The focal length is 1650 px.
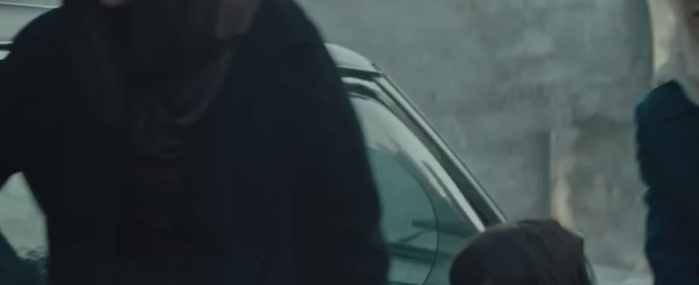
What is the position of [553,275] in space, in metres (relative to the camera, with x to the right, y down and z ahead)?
(0.33, 0.22, 2.77)

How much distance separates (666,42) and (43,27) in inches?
586

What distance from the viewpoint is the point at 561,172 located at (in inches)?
627

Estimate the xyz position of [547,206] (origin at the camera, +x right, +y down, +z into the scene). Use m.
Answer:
(1.84, 0.60, 15.73)

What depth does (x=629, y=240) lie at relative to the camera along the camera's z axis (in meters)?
16.2

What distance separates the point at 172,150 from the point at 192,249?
0.14m

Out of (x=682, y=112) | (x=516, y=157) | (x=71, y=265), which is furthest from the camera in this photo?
(x=516, y=157)

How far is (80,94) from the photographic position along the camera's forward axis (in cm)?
231

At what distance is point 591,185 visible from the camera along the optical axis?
16080 millimetres

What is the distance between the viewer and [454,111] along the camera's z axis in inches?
641

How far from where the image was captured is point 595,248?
1627cm

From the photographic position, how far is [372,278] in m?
2.32

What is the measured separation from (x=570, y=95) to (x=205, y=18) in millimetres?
14105

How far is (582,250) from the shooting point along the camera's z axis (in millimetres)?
2908

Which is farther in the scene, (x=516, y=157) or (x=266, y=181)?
(x=516, y=157)

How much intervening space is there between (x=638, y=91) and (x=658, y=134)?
1359 cm

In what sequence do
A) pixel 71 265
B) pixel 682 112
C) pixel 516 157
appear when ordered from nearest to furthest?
pixel 71 265, pixel 682 112, pixel 516 157

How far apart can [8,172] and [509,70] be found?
46.2 feet

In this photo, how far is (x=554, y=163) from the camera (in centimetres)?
1597

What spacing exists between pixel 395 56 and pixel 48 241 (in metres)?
14.2

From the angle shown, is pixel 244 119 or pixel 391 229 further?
pixel 391 229

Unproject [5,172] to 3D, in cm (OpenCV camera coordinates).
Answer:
(-51, 4, 241)
